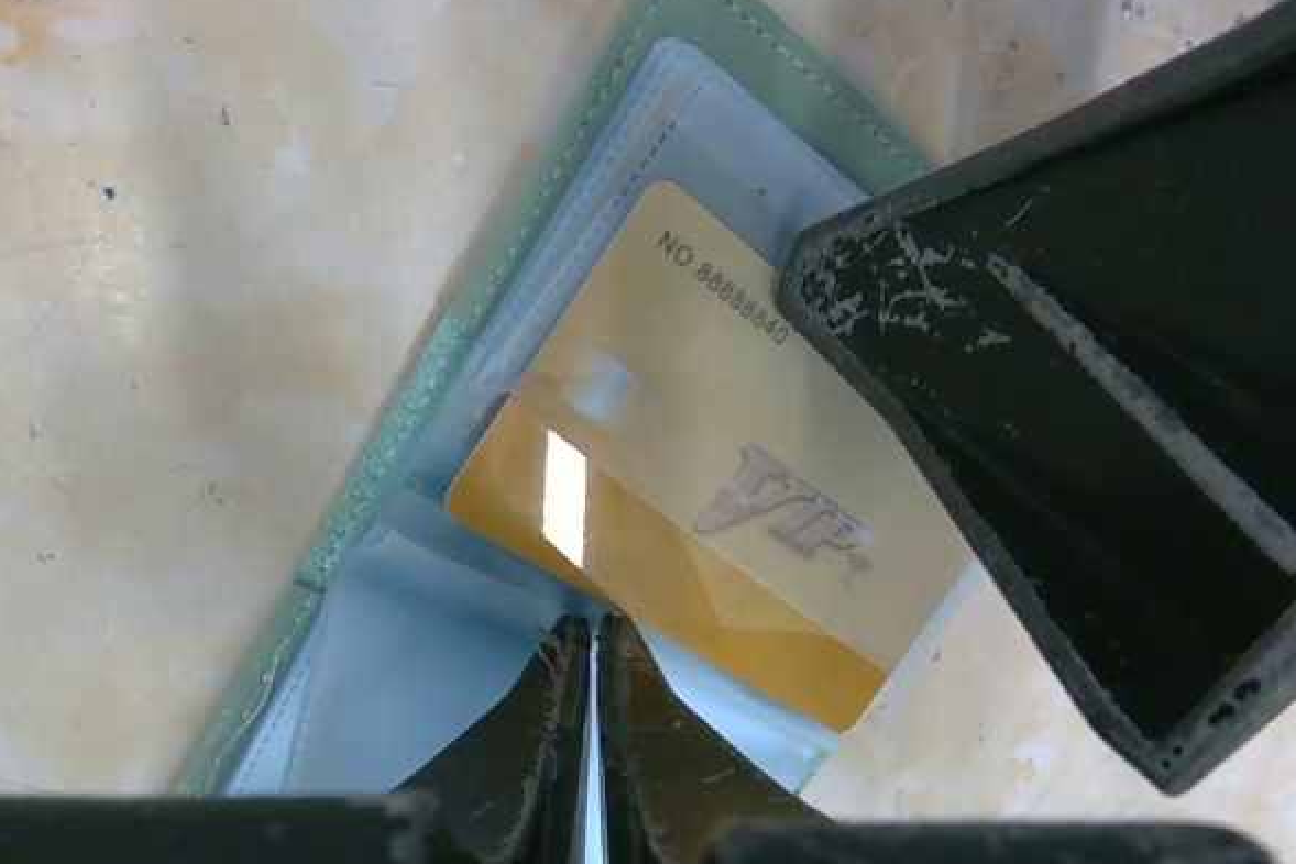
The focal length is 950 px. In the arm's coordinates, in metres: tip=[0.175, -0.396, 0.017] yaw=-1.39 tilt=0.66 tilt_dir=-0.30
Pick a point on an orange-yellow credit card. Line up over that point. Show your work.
Orange-yellow credit card: pixel (698, 513)
Where the gripper would land: (575, 617)
Offset right in the picture ≈ 0.017 m
Offset up in the picture ≈ 0.019 m
Picture right, in the arm's axes = (cos(yaw), sin(yaw)) = (cos(-1.39), sin(-1.39)) = (0.180, -0.984)
Picture up, in the arm's axes = (-sin(yaw), cos(yaw)) = (0.984, 0.180)
Move = offset right * picture right + offset up * picture up = 0.017 * (0.180, -0.984) + 0.019 * (0.984, 0.180) = (0.022, -0.013) m
Target = tip + move = (0.175, -0.396) + (0.022, -0.013) = (0.197, -0.409) m
Length of the move = sqrt(0.022^2 + (-0.013)^2) = 0.026 m
Already lined up (within 0.02 m)? 0.026 >= 0.02, so no
